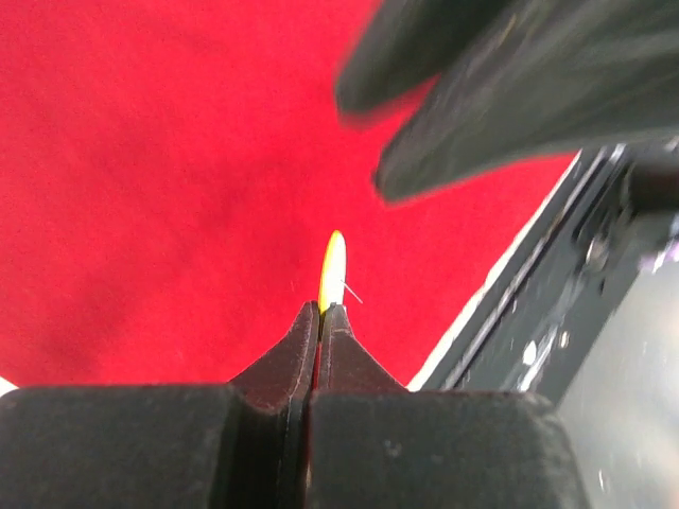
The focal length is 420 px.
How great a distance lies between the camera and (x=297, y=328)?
0.12 meters

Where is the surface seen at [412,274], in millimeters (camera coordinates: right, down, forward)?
(56, 12, 334)

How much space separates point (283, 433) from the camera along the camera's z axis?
50 mm

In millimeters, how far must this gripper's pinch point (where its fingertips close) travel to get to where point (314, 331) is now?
36

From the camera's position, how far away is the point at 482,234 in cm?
36.1

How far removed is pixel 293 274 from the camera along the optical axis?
29.1 centimetres

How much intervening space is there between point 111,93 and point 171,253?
9.7cm

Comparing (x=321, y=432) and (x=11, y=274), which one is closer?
(x=321, y=432)

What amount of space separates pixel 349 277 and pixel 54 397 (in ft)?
0.91

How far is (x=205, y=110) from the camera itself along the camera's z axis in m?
0.26

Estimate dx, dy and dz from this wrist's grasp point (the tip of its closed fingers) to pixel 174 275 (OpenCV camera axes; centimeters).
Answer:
(-9.8, -0.9, 10.8)

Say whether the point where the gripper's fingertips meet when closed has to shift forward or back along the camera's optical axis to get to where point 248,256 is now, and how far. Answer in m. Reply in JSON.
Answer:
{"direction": "forward", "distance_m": 0.127}

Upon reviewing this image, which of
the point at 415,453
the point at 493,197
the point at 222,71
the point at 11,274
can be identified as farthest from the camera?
the point at 493,197

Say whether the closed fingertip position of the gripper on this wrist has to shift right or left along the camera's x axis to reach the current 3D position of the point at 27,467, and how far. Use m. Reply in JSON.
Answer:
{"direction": "left", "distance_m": 0.017}

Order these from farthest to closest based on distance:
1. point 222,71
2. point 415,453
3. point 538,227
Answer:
point 538,227 > point 222,71 > point 415,453

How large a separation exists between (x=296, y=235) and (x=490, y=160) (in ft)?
0.72

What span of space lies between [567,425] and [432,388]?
190 millimetres

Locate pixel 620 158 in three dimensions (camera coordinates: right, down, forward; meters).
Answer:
(0.290, -0.106, 0.429)

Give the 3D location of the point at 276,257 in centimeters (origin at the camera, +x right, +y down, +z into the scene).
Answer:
(-4.5, -0.2, 28.4)

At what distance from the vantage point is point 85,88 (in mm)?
228

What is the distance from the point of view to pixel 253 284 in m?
0.28

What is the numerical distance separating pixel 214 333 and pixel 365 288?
4.48 inches

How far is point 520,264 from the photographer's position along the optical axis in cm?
38.9

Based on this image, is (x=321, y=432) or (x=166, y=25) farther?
(x=166, y=25)

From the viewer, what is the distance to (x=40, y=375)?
23.3 cm

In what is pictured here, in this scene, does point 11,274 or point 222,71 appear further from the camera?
point 222,71

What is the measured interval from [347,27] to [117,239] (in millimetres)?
208
